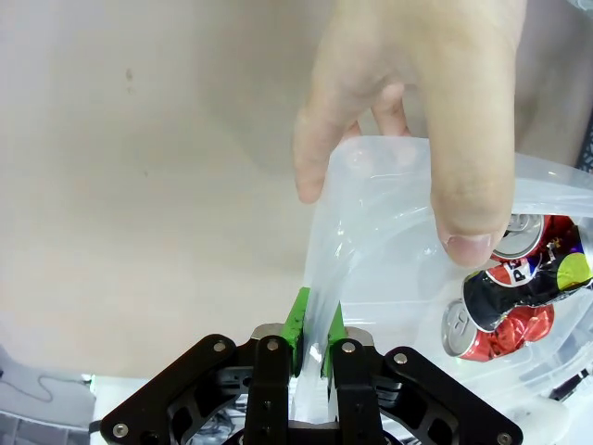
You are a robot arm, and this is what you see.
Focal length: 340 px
(1) What's the distance between the spot at [64, 339] and the spot at [156, 205]?
(A) 281 mm
(B) 967 mm
(C) 521 mm
Solution: A
(2) how far is it the spot at [46, 30] to the spot at [181, 127]
(A) 228 mm
(B) 160 mm
(C) 113 mm
Solution: B
(3) So how far away from us is the spot at [181, 127] in this picture?
(A) 67 mm
(B) 134 mm
(C) 269 mm
Solution: C
(4) Is the spot at [156, 205] in excess of 100 mm from the lens?
(A) Yes
(B) No
Solution: A
